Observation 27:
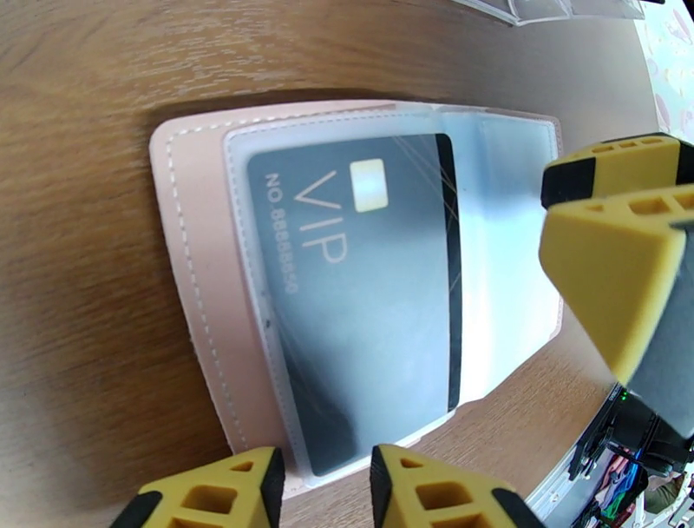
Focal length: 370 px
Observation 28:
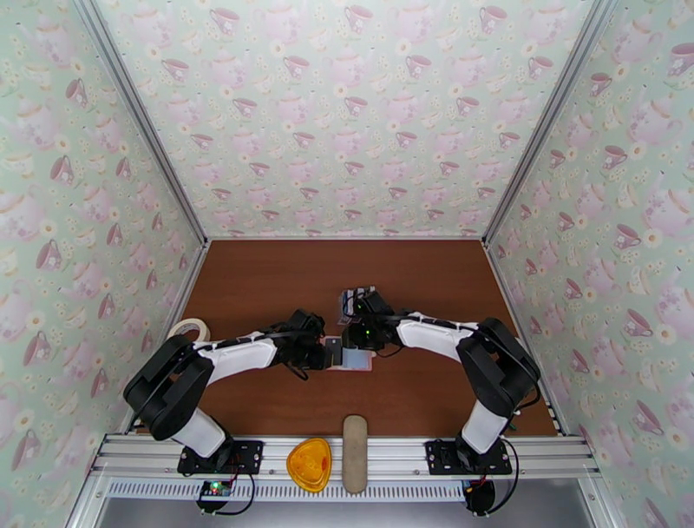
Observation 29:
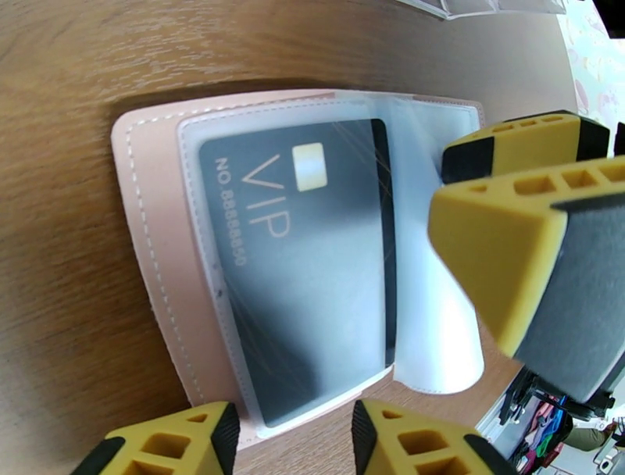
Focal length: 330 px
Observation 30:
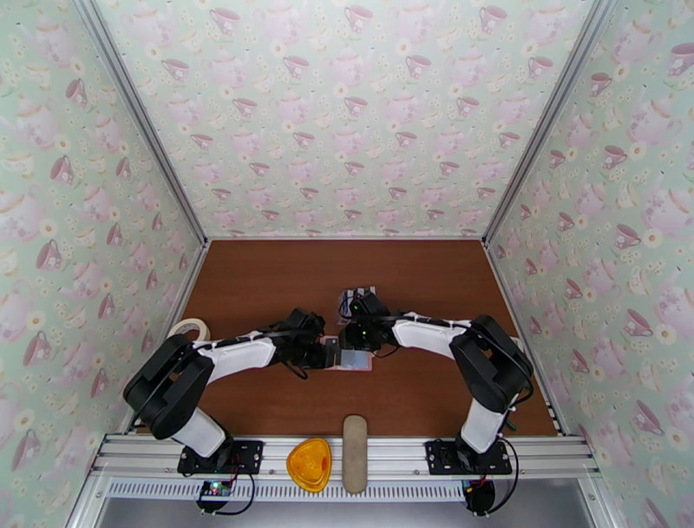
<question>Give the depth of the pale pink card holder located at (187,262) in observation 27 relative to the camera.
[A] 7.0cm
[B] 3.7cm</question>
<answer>A</answer>
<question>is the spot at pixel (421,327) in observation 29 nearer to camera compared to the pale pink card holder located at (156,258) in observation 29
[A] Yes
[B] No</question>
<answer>B</answer>
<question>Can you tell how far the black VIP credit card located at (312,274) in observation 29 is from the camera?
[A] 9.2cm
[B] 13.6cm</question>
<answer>A</answer>
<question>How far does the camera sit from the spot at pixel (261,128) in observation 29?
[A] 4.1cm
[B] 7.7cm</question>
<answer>B</answer>
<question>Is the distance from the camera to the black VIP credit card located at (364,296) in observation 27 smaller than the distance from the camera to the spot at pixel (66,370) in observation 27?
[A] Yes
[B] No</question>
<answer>B</answer>
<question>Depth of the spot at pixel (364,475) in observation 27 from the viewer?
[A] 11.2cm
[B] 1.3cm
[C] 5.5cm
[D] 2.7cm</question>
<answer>A</answer>
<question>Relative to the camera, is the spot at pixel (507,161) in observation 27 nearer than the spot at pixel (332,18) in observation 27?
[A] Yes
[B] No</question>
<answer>B</answer>
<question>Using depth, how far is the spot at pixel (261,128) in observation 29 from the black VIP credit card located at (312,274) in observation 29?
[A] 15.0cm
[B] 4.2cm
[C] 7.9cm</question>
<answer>B</answer>
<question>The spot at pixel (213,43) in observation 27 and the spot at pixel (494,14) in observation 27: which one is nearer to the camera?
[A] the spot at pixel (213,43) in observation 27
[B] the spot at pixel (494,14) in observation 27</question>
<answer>A</answer>
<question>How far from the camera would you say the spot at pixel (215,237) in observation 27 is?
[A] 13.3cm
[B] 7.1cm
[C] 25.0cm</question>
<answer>B</answer>
